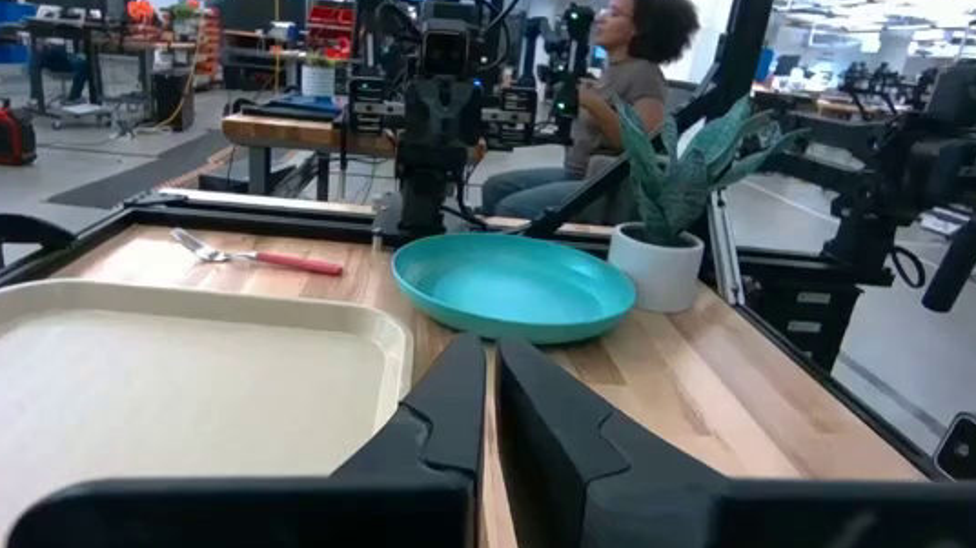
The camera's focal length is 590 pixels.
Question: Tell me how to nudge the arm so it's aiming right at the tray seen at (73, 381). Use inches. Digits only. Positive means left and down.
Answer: [10.8, 6.4]

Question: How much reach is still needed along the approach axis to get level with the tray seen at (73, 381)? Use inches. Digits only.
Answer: 10.2

